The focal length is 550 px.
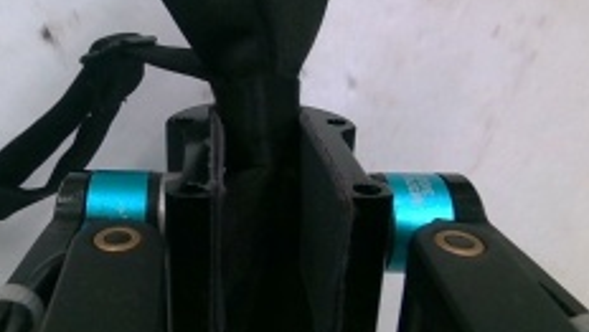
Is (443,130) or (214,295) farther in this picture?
(443,130)

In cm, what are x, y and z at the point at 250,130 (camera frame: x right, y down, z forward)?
(-0.7, -0.5, 8.1)

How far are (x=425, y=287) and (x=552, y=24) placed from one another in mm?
132

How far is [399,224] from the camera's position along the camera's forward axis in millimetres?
83

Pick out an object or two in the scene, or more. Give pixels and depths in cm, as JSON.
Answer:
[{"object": "thin strap", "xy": [34, 155], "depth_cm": 13.9}]

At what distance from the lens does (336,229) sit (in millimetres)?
81

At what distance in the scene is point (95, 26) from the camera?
154 millimetres

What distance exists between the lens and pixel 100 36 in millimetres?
153

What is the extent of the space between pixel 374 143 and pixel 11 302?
4.50 inches

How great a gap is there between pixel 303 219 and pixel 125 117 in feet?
0.264

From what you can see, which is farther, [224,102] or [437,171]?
[437,171]

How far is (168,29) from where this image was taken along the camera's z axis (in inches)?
6.19

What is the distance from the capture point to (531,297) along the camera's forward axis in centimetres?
6.7

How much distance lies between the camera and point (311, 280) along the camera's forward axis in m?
0.088

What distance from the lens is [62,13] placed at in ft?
0.502

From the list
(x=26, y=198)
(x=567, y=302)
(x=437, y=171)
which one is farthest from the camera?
(x=437, y=171)

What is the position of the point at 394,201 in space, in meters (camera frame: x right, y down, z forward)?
(0.014, 0.005, 0.084)
